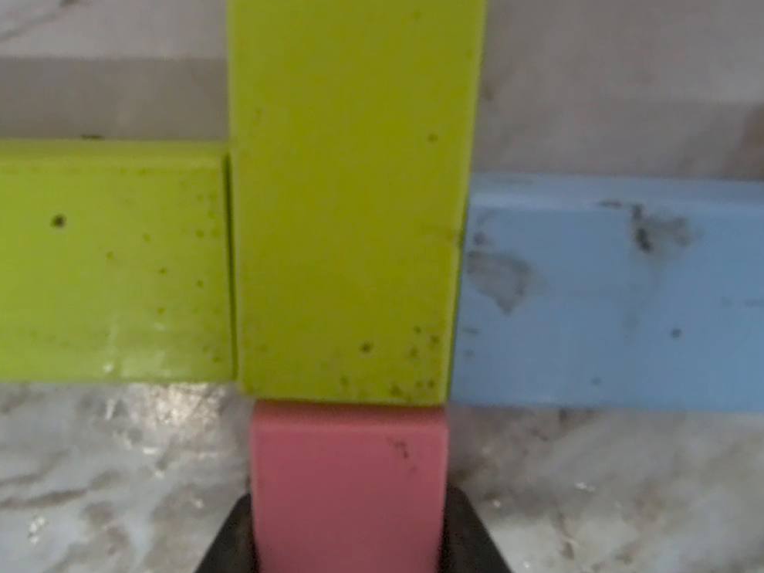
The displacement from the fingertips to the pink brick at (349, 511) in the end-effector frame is 0.1 centimetres to the left, 1.9 centimetres up and 1.2 centimetres back.
